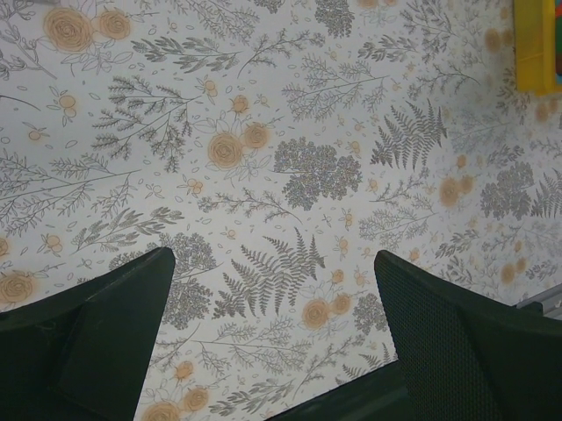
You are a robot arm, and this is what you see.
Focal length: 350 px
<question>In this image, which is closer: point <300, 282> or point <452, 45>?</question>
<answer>point <300, 282></answer>
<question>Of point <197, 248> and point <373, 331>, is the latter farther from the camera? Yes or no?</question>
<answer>yes</answer>
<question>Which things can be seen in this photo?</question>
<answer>A patterned surface, two dark gripper jaws and part of a yellow object at the top right are in view.</answer>
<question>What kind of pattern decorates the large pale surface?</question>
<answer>It has a botanical pattern of grey leafy sprigs and ferns with yellowish-orange flowers.</answer>
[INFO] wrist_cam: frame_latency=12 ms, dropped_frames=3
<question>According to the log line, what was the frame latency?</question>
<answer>The frame latency was 12 ms.</answer>
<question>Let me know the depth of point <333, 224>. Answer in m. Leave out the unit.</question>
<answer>0.451</answer>
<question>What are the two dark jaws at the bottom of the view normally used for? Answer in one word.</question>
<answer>Gripping</answer>
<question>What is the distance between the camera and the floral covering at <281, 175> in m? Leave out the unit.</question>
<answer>0.415</answer>
